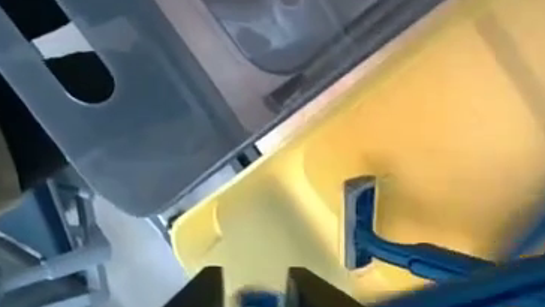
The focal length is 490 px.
Input: am I lined up on the yellow container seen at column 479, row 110 to within 40mm
True or false?
Output: false
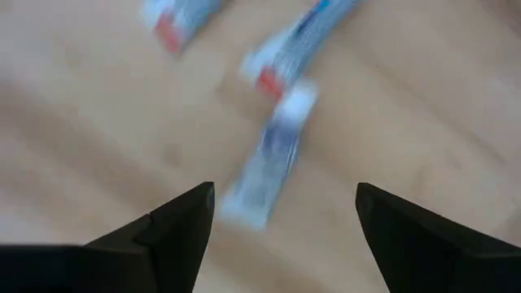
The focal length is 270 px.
Input: am I lined up on the white toothpaste tube seen at column 176, row 17 to within 50mm
True or false?
Output: false
